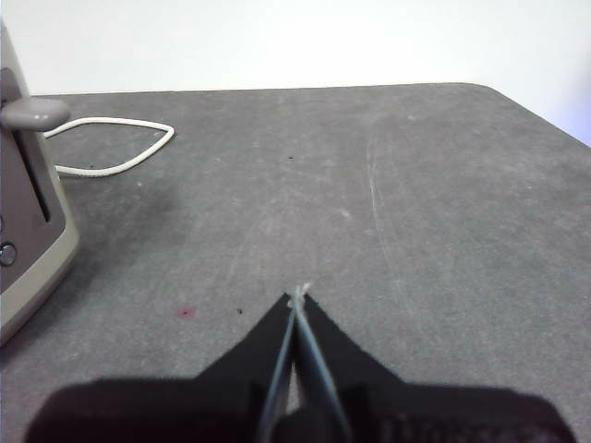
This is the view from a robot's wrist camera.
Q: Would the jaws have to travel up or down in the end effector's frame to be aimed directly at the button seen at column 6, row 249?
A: down
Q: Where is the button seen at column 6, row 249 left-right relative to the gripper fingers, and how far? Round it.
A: left: 17 cm
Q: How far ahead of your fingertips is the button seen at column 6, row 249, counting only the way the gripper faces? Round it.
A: 10 cm
